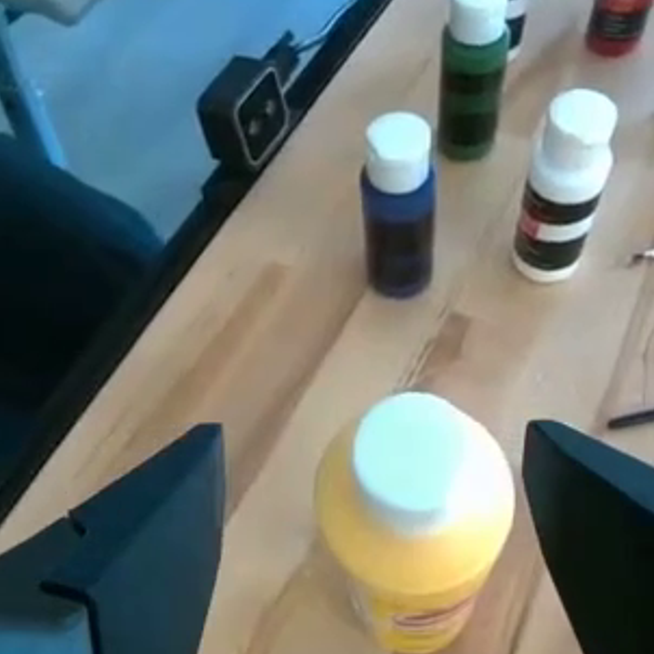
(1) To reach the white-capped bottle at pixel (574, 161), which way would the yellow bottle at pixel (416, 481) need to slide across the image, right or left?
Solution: Right
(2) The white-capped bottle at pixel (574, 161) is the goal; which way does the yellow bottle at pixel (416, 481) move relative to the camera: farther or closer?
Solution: Farther
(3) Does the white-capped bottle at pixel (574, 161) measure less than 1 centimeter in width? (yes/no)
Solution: No
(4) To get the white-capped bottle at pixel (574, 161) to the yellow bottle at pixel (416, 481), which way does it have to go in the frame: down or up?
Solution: Down
